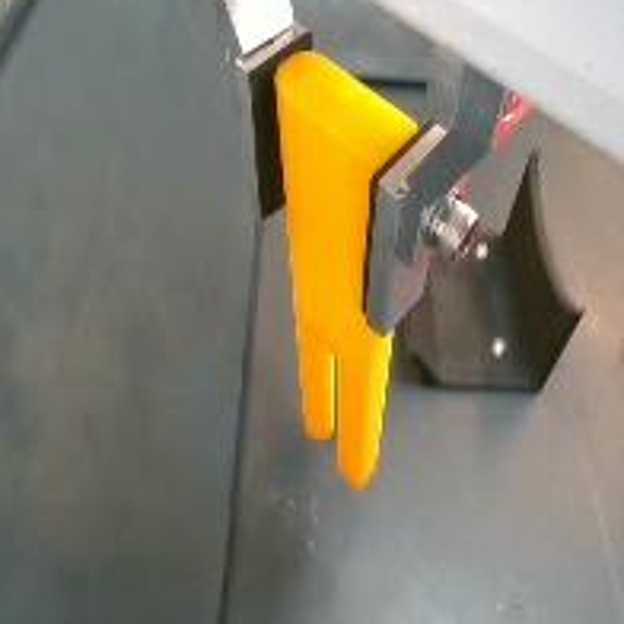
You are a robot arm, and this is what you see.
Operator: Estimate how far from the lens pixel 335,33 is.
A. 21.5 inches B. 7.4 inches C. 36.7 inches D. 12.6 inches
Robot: A
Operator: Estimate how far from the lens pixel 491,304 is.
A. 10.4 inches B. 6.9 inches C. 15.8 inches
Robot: C
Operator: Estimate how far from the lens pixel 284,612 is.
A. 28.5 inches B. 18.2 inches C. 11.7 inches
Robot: C
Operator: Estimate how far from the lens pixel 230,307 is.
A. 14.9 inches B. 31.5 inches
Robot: A
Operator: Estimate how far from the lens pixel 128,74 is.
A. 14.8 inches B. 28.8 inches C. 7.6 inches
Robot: A
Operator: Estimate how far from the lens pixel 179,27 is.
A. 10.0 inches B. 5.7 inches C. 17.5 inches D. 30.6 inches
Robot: C
